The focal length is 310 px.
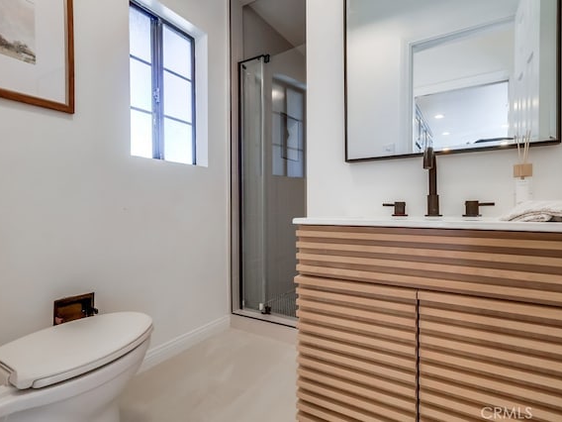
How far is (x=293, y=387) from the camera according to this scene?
156cm

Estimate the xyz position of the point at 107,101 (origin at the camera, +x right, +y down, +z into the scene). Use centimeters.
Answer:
(-88, -55, 153)

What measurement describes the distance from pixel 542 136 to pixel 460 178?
294 mm

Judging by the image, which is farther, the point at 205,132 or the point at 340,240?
the point at 205,132

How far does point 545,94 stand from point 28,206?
6.74ft

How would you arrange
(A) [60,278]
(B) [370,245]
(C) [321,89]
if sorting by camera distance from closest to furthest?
(B) [370,245] → (A) [60,278] → (C) [321,89]

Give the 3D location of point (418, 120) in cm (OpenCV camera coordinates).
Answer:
(61, -40, 139)

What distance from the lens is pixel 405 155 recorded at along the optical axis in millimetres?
1407

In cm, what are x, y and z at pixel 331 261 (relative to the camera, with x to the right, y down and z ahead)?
(18, 17, 108)

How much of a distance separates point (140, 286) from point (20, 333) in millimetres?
550

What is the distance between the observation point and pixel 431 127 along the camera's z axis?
4.44 ft

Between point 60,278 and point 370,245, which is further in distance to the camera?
point 60,278

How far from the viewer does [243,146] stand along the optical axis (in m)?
2.36

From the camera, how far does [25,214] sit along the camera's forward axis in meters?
1.24

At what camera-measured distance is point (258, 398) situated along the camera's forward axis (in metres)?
1.47

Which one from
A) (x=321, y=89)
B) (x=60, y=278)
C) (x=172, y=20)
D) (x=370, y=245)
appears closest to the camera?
(x=370, y=245)

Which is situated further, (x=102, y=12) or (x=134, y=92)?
(x=134, y=92)

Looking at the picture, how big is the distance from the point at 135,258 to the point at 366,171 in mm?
1311

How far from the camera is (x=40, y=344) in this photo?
1.03m

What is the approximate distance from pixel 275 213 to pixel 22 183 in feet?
5.27

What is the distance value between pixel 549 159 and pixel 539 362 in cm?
77

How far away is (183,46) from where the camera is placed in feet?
6.87

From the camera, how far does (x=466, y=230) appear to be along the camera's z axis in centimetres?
87
